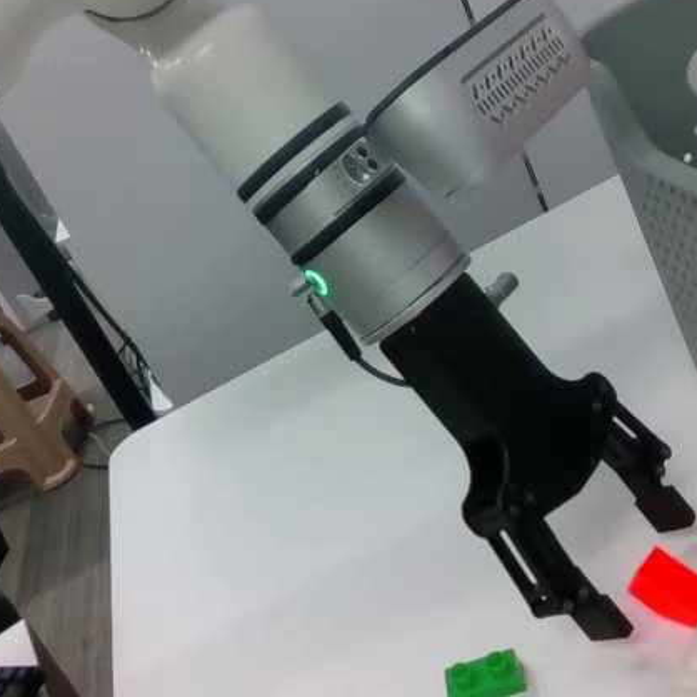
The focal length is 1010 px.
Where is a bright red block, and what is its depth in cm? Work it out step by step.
Pixel: (676, 587)
Endpoints: (661, 618), (693, 571)
Size in the image = sqrt((693 - 661)^2 + (618 - 571)^2) = 57 px
True size: about 2.3 cm
Depth = focal length * true size / size in the image = 1010 * 2.3 / 57 = 40.8 cm
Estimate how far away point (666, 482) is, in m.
0.485
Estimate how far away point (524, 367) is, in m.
0.404
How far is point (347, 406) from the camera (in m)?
0.686
